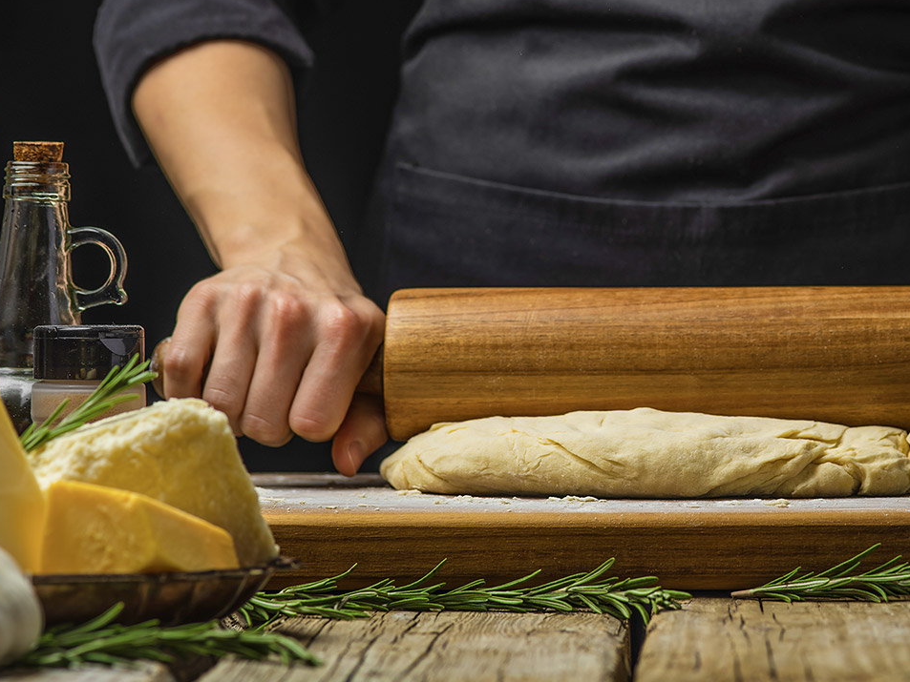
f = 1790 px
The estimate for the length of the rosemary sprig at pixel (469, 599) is 17 cm.
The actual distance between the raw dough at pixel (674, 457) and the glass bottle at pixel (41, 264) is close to 32 cm.
